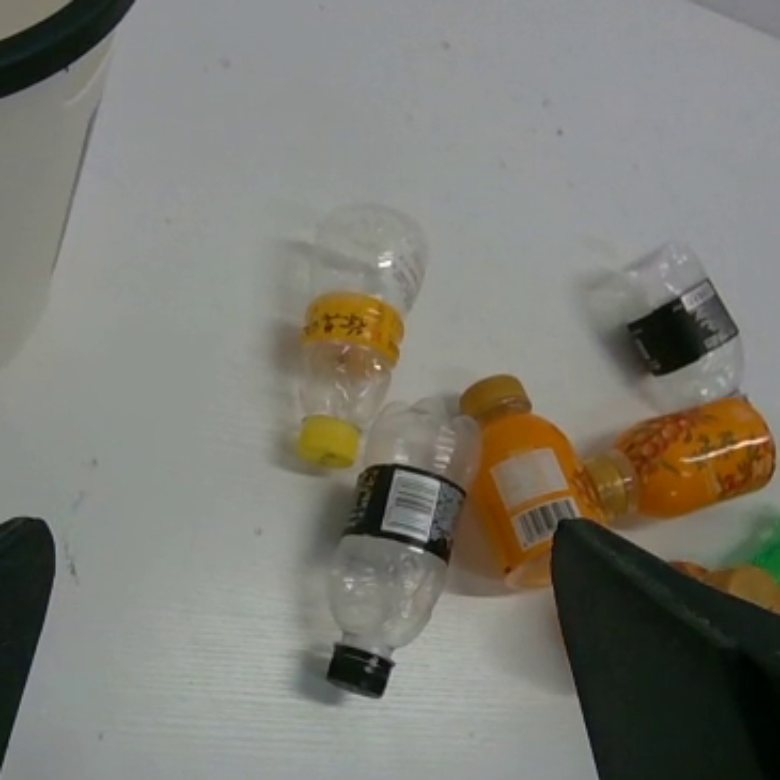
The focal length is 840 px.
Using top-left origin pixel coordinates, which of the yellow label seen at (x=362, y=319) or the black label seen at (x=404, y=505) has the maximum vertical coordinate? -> The black label
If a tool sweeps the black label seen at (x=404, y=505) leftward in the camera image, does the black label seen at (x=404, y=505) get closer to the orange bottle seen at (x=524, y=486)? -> No
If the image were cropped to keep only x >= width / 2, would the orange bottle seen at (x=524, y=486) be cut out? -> No
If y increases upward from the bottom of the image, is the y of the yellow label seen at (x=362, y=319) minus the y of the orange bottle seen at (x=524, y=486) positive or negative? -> Positive
